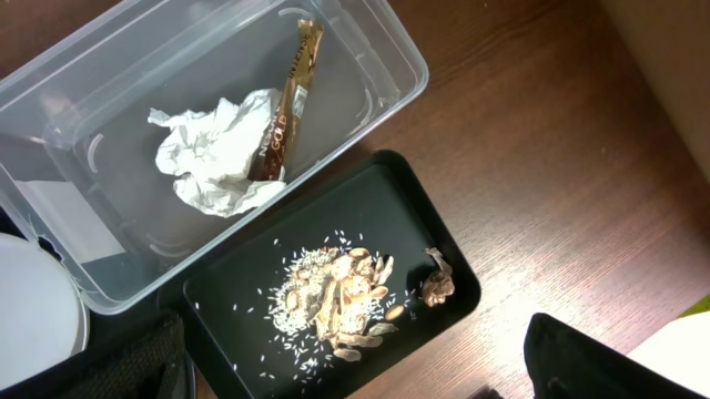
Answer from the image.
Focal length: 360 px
Camera distance of pixel x=675, y=252? Measure in millimetres. Leave out the unit.
433
Determine whether pixel x=72, y=101 or pixel x=567, y=289 is closer to the camera.
pixel x=72, y=101
I'd like the distance from the camera to pixel x=84, y=61. Measure in millimetres. Leave out the unit.
288
Estimate the camera's range to pixel x=478, y=65. Measure in millimetres. Leave out the unit.
410
Please tell me the depth of pixel x=40, y=34 as seen from the camera. Measure in millimetres. Leave out the unit.
361
I need to know if pixel x=406, y=41 is closer than 600 mm to the camera. True or false?
True.
If I drew a straight line from pixel x=84, y=61 to pixel x=478, y=65, how long would it be? Measure in millimetres. Leave out the unit.
383
